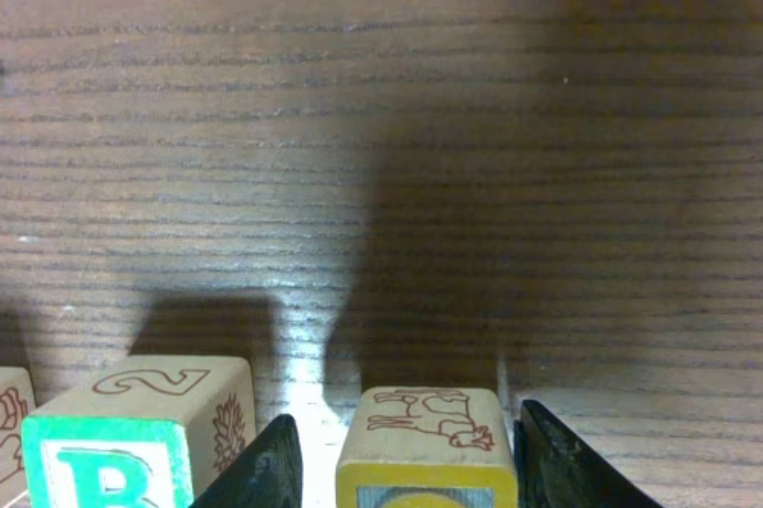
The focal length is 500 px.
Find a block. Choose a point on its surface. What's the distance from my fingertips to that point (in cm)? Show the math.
Where the fingertips would meet: at (395, 454), depth ~ 9.5 cm
Block: at (426, 478), depth ~ 7.8 cm
Ahead = object depth - fingertip depth = 7.8 - 9.5 = -1.7 cm
Right of the fingertips ~ 0.5 cm
Down from the fingertips ~ -0.2 cm
Straight-line distance = sqrt(ahead**2 + right**2 + down**2) = sqrt((-1.7)**2 + 0.5**2 + (-0.2)**2) = 1.8 cm
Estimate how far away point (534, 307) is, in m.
0.104
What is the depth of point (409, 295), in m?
0.105
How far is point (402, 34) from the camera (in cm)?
9.6
